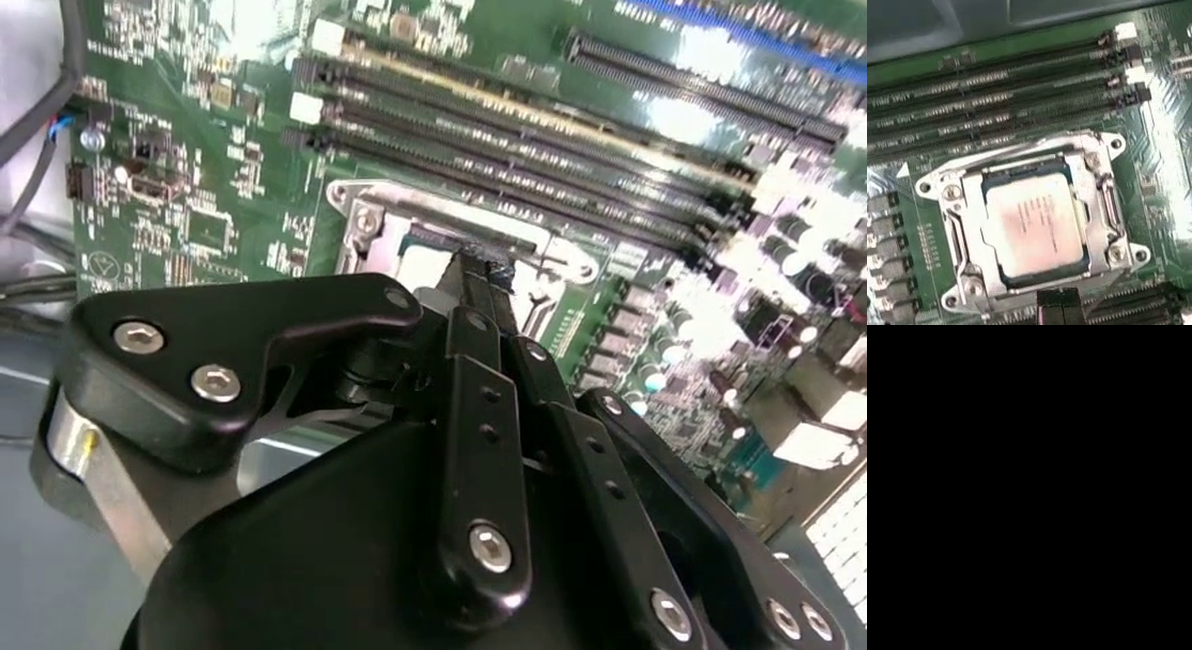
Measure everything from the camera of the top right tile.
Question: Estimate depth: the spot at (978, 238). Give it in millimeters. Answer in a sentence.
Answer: Seen from the camera, the spot at (978, 238) lies at a depth of 199 mm.

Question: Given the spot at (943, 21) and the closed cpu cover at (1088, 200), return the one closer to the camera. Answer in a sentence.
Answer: Weighing the spot at (943, 21) against the closed cpu cover at (1088, 200) for camera distance, the nearer is the spot at (943, 21).

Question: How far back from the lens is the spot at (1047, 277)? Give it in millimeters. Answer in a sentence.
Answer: Looking through the camera, the spot at (1047, 277) is about 203 mm away.

